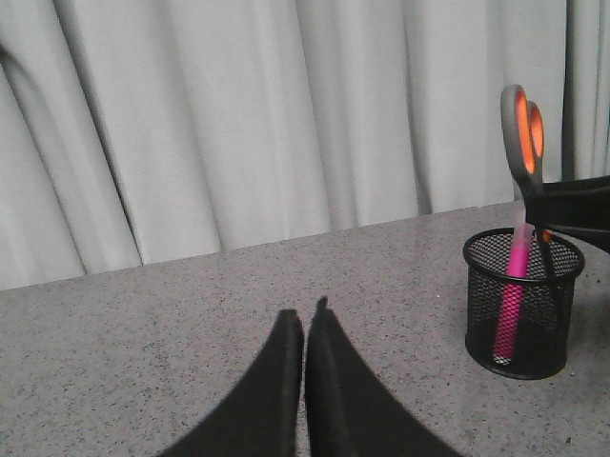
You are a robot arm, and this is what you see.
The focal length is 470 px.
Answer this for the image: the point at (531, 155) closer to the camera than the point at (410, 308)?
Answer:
Yep
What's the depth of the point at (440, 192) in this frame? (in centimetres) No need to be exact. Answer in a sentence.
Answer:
The z-distance from the camera to the point at (440, 192) is 69 cm.
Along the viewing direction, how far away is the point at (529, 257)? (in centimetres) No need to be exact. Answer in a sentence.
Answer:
The z-distance from the camera to the point at (529, 257) is 38 cm.
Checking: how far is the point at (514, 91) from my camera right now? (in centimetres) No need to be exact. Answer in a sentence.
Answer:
Relative to the camera, the point at (514, 91) sits at a depth of 34 cm.
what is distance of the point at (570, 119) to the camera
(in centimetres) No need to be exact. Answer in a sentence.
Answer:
The distance from the camera to the point at (570, 119) is 72 cm.
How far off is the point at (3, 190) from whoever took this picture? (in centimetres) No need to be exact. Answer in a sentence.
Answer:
The point at (3, 190) appears at a camera distance of 56 cm.
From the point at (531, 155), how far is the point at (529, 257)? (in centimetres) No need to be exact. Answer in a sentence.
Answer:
In the real scene, the point at (531, 155) and the point at (529, 257) are separated by 9 cm, point to point.
